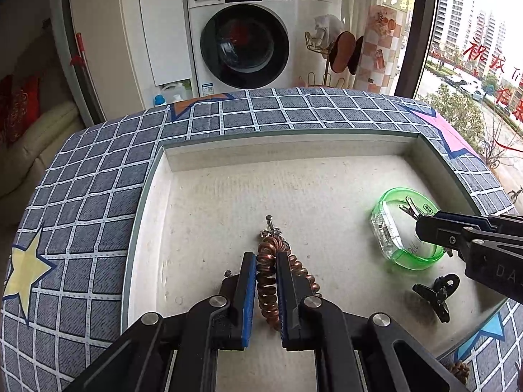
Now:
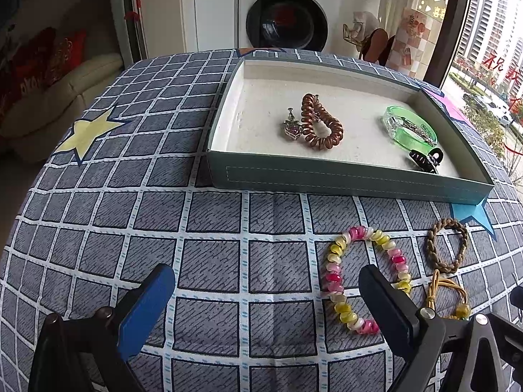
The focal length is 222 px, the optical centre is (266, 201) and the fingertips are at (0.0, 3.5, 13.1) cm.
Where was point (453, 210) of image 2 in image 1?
[459, 350]
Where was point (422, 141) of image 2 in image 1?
[428, 256]
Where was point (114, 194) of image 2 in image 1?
[68, 384]
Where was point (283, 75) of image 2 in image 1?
[225, 157]
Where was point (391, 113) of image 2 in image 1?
[385, 207]
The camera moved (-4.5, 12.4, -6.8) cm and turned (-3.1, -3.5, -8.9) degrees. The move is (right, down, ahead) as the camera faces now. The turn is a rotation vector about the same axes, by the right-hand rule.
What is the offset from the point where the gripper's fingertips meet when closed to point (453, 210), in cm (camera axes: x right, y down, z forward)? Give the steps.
In image 1: (459, 350)
Lens distortion: too large to triangulate
Depth ≈ 16.5 cm
Right of the camera ≈ 19.0 cm
Down from the camera ≈ 0.9 cm
Offset = (right, down, depth) − fingertips = (19.0, 0.9, 16.5) − (0.0, 3.5, 13.1) = (19.0, -2.6, 3.4) cm
Between the fingers? no
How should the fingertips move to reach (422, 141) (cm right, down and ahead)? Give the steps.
In image 1: (428, 256)
Lens distortion: too large to triangulate
Depth ≈ 19.3 cm
Right of the camera ≈ 17.1 cm
Down from the camera ≈ -6.7 cm
Offset = (right, down, depth) − fingertips = (17.1, -6.7, 19.3) − (0.0, 3.5, 13.1) = (17.1, -10.2, 6.2) cm
Between the fingers? no
